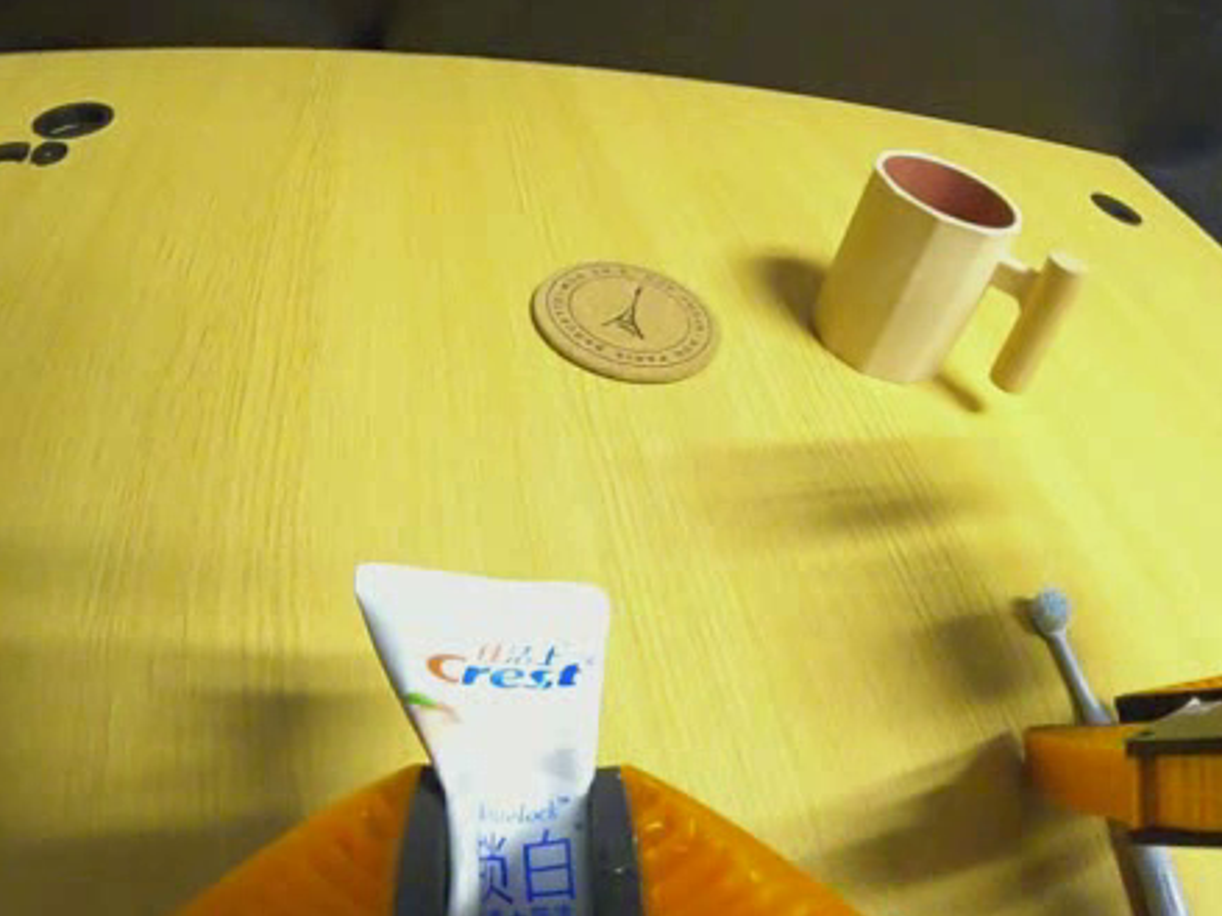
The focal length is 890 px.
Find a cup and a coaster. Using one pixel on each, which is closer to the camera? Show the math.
Cup: at (922, 263), depth ≈ 38.8 cm
Coaster: at (624, 318), depth ≈ 42.9 cm
Comparison: 38.8 < 42.9
Answer: cup
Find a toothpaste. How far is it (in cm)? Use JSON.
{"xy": [488, 644], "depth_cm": 14.4}
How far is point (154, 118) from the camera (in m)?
0.514
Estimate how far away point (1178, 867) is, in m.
0.231
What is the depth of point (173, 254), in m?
0.415
